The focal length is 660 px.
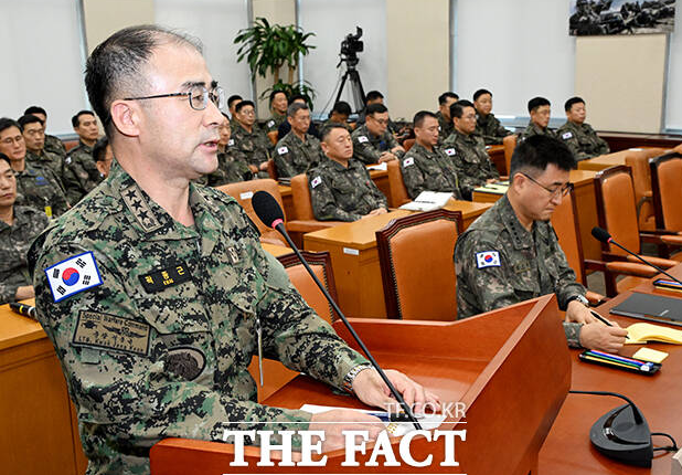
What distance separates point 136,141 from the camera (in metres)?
1.13

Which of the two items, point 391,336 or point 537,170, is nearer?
point 391,336

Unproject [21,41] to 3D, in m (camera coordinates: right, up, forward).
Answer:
(-3.50, 2.14, 7.28)

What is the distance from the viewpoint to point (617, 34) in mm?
7149

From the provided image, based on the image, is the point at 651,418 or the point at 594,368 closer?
the point at 651,418

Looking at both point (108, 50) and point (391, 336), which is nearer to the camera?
point (108, 50)

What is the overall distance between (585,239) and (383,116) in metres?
3.03

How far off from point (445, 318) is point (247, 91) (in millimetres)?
8217

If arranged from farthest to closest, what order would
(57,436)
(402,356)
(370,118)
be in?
(370,118)
(57,436)
(402,356)

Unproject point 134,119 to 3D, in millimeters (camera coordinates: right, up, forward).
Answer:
(-346, 197, 1112)

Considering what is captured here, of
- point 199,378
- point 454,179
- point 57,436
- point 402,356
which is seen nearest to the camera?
point 199,378

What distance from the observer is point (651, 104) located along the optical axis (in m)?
7.08

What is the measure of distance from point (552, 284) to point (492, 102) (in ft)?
21.5

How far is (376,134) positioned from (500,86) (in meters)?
2.23

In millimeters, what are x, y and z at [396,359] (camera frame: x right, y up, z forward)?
(112, -246, 1335)

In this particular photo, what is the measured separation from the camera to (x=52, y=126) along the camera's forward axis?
767 cm

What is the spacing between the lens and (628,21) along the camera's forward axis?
7.03 meters

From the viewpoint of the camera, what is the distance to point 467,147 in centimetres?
602

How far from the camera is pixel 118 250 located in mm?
1063

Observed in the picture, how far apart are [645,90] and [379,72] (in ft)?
12.0

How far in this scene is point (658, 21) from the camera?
6854 mm

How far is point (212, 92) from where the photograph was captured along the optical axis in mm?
1163

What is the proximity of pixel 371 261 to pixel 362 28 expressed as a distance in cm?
700
